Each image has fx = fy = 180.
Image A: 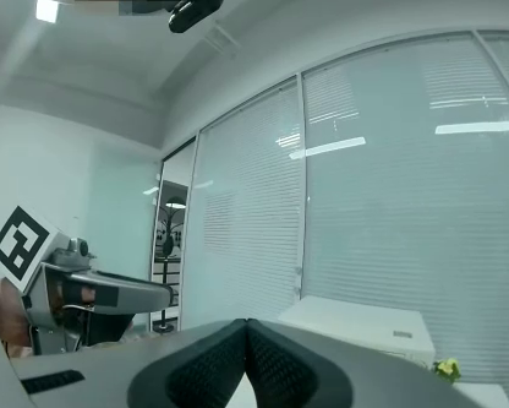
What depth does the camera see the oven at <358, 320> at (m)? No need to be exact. 0.38 m
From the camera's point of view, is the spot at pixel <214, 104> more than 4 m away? nope
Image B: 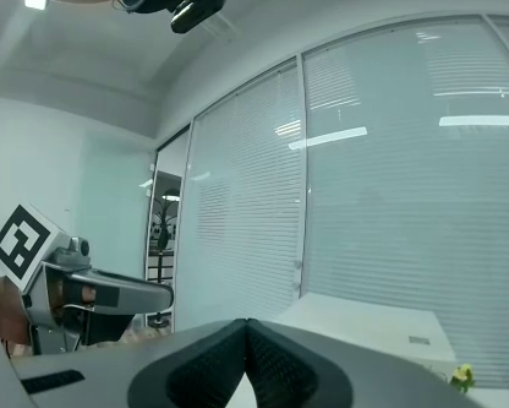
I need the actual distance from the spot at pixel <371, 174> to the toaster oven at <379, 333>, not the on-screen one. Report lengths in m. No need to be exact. 0.55 m
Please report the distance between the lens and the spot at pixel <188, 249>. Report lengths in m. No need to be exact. 1.30 m
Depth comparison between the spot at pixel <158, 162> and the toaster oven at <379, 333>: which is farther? the spot at pixel <158, 162>
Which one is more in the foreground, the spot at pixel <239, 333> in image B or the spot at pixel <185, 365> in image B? the spot at pixel <185, 365> in image B
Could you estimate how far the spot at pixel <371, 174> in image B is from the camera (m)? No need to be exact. 0.64 m
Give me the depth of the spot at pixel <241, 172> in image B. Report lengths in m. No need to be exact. 1.10 m
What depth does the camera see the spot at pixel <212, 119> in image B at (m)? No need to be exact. 1.45 m
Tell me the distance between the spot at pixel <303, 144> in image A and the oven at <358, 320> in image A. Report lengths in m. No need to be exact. 0.84 m
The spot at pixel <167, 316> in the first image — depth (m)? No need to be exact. 1.97 m
